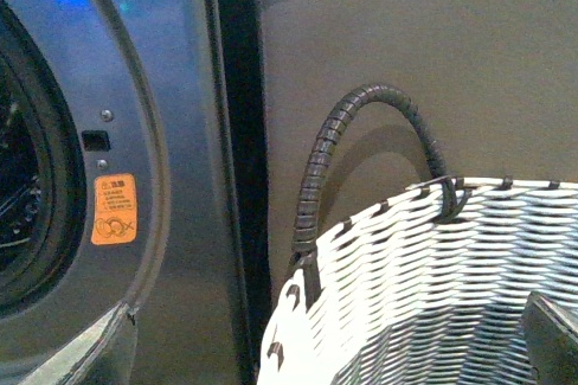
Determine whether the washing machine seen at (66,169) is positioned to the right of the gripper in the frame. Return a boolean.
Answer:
false
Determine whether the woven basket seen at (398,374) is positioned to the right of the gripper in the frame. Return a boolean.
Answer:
true
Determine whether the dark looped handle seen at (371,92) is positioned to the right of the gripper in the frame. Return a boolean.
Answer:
true
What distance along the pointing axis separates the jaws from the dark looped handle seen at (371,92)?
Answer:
18.8 centimeters
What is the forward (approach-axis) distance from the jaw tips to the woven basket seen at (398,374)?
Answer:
20.9 centimeters
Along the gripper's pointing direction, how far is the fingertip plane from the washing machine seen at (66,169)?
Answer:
23.8 centimeters
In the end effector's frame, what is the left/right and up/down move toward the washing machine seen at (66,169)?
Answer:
left: 16.6 centimeters / down: 8.4 centimeters
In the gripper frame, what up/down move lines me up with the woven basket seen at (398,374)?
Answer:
down: 27.1 centimeters
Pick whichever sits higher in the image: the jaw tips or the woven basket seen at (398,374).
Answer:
the jaw tips
